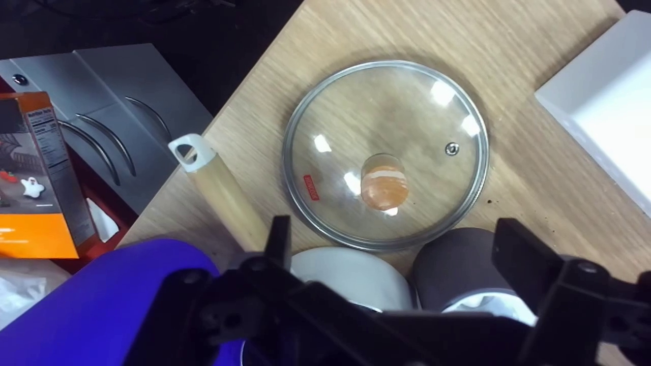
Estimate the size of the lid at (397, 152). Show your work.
True size: about 17.7 cm
Edges: (286, 179), (485, 131)
Size in pixels = sqrt((485 - 286)^2 + (179 - 131)^2) = 205 px
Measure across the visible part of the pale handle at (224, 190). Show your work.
True size: about 2.4 cm
Edges: (207, 202), (236, 182)
Size in pixels = sqrt((236 - 207)^2 + (202 - 182)^2) = 35 px
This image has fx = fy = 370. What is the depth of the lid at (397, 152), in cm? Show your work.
Depth = focal length * true size / size in pixels = 370 * 17.7 / 205 = 31.9 cm
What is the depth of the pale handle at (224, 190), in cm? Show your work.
Depth = focal length * true size / size in pixels = 370 * 2.4 / 35 = 25.4 cm
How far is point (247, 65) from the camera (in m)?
1.093
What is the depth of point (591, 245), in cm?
34.6
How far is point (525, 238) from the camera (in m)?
0.136
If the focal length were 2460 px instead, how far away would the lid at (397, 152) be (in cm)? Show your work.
Depth = focal length * true size / size in pixels = 2460 * 17.7 / 205 = 212.4 cm
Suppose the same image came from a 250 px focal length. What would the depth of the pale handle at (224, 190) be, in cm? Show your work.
Depth = focal length * true size / size in pixels = 250 * 2.4 / 35 = 17.1 cm
